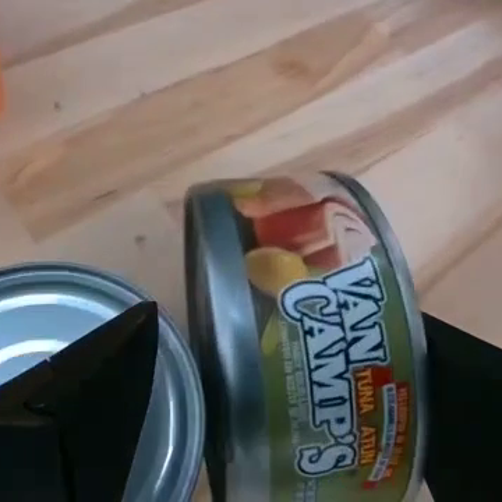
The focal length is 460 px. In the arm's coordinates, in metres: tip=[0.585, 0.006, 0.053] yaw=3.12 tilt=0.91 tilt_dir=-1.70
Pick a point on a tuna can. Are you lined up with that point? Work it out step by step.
Tuna can: pixel (313, 328)
Spot straight below the gripper: (278, 327)
Offset right in the image ≈ -0.001 m
Offset up in the image ≈ -0.012 m
Image right, in the arm's axes = (cos(yaw), sin(yaw)) = (cos(3.12), sin(3.12)) = (-1.000, 0.022)
Image up, in the arm's axes = (-sin(yaw), cos(yaw)) = (-0.022, -1.000)
Move = offset right × image right + offset up × image up = -0.001 × (-1.000, 0.022) + (-0.012) × (-0.022, -1.000) = (0.001, 0.012) m
New position = tip + move = (0.585, 0.006) + (0.001, 0.012) = (0.586, 0.018) m
Length of the move = √(0.001² + 0.012²) = 0.012 m
Lined up (within 0.02 m)? 0.012 < 0.02, so yes
